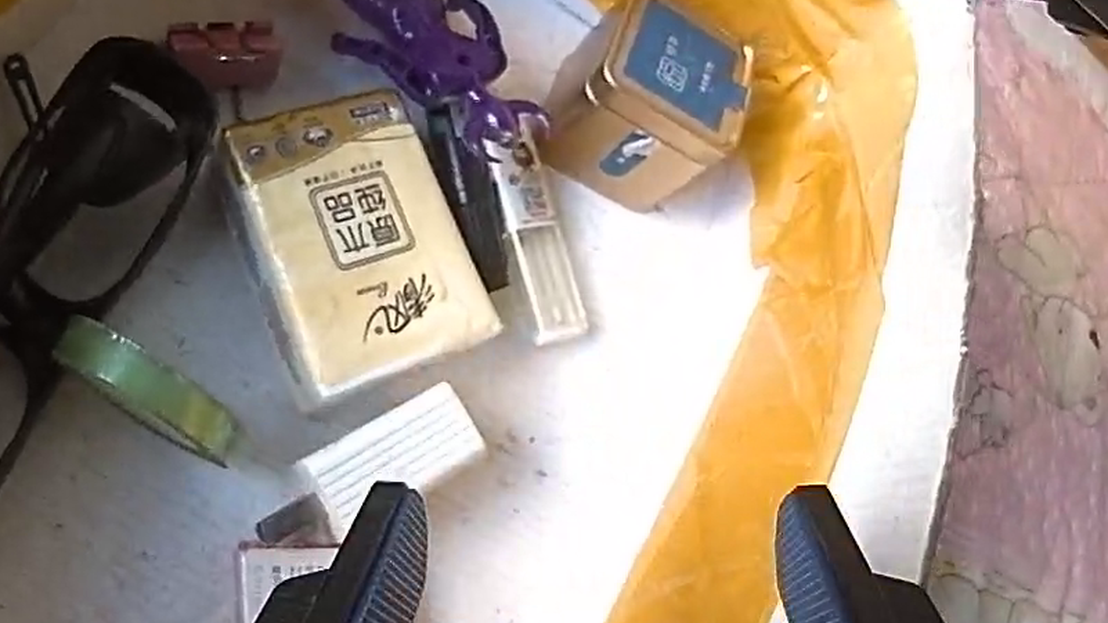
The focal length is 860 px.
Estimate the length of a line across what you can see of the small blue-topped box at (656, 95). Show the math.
True size ≈ 6.3 cm
Opposite edges: (595, 188), (705, 22)
Size in pixels = sqrt((705 - 595)^2 + (188 - 22)^2) = 199 px
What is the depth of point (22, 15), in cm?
18.4
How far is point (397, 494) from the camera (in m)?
0.111
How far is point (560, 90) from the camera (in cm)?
26.8
